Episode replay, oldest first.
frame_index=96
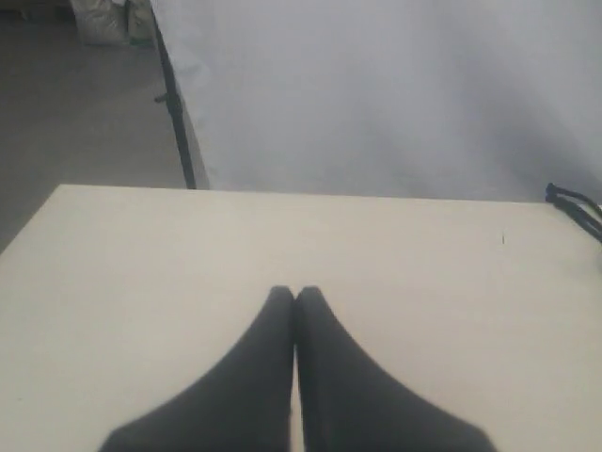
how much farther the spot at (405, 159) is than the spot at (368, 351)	28.1 centimetres
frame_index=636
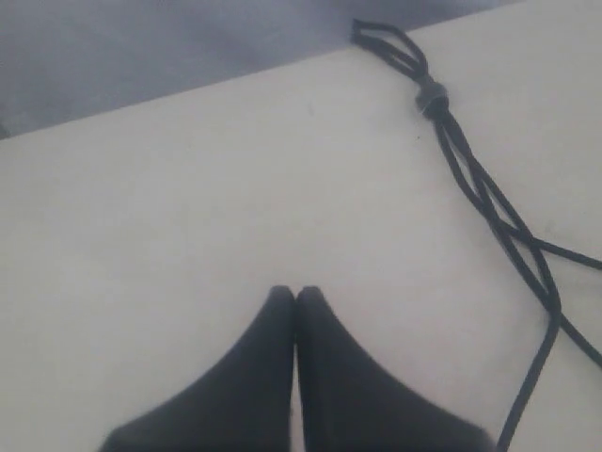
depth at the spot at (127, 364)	35.4 centimetres
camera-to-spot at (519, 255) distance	36.0 centimetres
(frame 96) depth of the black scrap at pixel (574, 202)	61.1 centimetres
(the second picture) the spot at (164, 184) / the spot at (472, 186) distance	28.4 centimetres
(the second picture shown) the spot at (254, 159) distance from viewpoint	45.0 centimetres
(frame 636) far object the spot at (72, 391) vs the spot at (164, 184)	The spot at (164, 184)
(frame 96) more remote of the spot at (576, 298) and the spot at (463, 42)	The spot at (463, 42)
